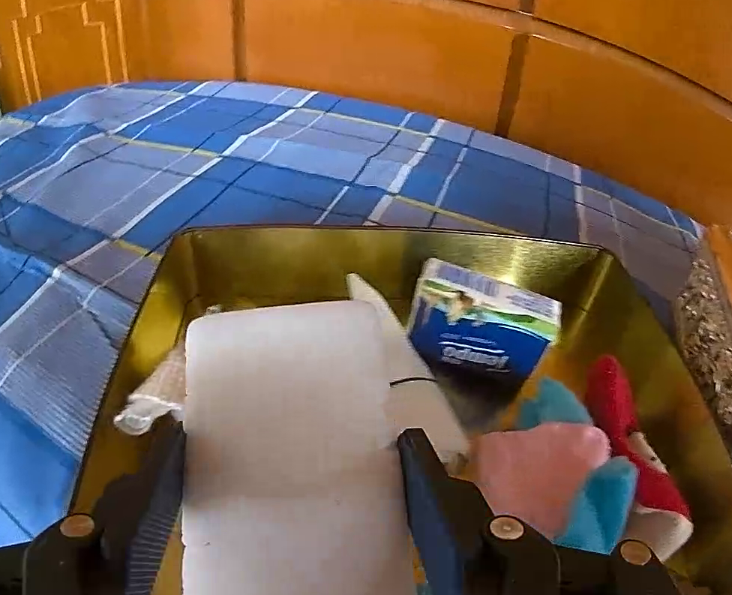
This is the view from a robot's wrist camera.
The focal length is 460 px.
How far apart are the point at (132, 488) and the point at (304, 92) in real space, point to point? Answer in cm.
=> 58.6 cm
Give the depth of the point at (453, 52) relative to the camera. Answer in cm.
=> 50.2 cm
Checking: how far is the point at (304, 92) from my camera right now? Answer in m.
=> 0.573 m
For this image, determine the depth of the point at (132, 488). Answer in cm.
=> 7.8 cm
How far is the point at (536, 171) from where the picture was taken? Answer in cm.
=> 46.3 cm
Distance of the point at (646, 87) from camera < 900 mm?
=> Yes
